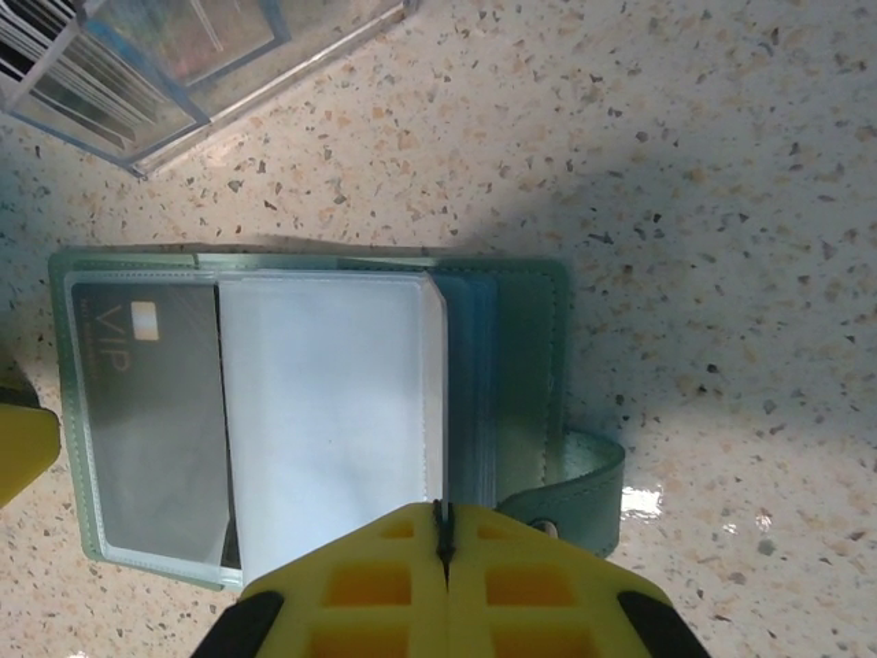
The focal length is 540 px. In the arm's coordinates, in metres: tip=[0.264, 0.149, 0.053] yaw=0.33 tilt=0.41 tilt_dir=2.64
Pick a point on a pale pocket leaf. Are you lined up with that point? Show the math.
Pale pocket leaf: at (329, 411)
Going straight down, the gripper lands at: (492, 453)
Error right in the image ≈ -0.043 m
Error up in the image ≈ 0.007 m
Image right, in the arm's axes = (cos(yaw), sin(yaw)) = (cos(0.33), sin(0.33)) = (0.946, 0.324)
Image up, in the arm's axes = (-sin(yaw), cos(yaw)) = (-0.324, 0.946)
Move = error right * image right + error up * image up = -0.043 * (0.946, 0.324) + 0.007 * (-0.324, 0.946) = (-0.043, -0.007) m
Target = tip + move = (0.264, 0.149) + (-0.043, -0.007) = (0.221, 0.142) m
Distance to move = sqrt((-0.043)^2 + (-0.007)^2) = 0.044 m
Lined up (within 0.02 m)? 0.044 >= 0.02, so no
